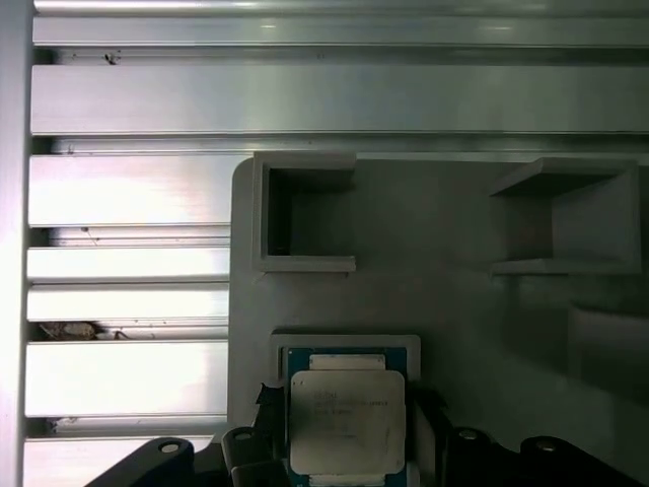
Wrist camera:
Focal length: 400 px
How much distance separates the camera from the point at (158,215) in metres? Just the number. 0.171
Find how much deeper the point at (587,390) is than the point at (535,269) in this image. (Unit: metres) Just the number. 0.027
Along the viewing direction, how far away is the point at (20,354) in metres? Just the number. 0.168
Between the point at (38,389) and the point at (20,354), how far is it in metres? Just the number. 0.016
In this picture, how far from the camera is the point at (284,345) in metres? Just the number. 0.153
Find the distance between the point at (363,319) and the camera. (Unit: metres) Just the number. 0.165
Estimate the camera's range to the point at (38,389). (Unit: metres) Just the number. 0.167
